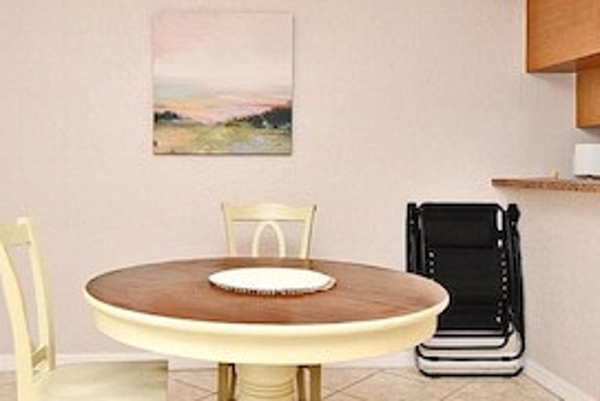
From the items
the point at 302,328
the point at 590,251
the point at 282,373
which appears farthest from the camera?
the point at 590,251

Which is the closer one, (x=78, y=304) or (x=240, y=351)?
(x=240, y=351)

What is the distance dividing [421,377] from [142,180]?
1868 millimetres

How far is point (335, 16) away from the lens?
3.85 metres

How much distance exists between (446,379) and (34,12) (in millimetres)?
3005

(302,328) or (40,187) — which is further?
(40,187)

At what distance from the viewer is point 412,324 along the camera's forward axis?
5.90 ft

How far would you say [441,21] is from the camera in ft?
13.0

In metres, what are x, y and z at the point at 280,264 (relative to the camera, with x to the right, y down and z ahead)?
(-0.08, 0.24, 2.59)

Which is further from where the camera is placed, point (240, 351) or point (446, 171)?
point (446, 171)

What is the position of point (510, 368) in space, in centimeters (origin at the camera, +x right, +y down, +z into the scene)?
(115, 93, 388)

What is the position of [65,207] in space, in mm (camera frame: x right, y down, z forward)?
(-1307, 35, 3657)

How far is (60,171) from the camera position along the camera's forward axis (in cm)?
365

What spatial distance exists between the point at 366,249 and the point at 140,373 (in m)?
2.03

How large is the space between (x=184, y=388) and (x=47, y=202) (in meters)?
1.26

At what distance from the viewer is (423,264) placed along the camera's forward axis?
3888mm

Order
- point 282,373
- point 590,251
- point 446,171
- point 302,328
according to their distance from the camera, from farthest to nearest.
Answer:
point 446,171 → point 590,251 → point 282,373 → point 302,328

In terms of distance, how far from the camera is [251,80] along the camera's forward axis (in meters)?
3.76

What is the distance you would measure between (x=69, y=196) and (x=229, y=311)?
222cm

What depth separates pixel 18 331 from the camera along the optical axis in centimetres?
183

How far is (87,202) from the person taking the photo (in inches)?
145

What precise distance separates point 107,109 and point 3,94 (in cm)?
57

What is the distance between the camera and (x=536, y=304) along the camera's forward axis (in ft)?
12.6
